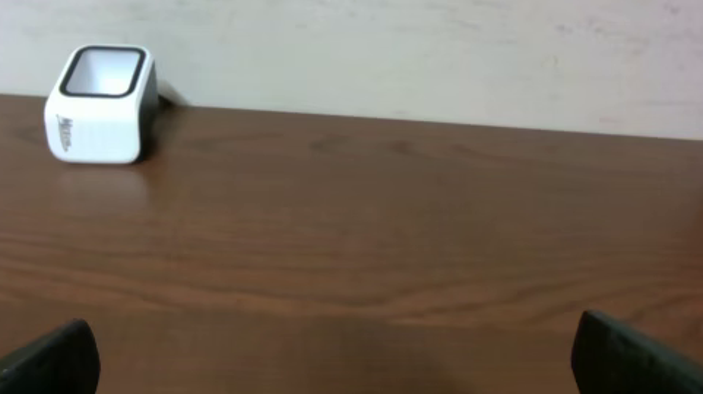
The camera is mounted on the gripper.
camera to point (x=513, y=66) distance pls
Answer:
0.578 m
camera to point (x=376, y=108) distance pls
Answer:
0.600 m
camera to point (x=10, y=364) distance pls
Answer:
0.072 m
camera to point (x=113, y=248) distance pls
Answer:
0.354 m
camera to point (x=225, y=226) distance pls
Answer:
0.389 m
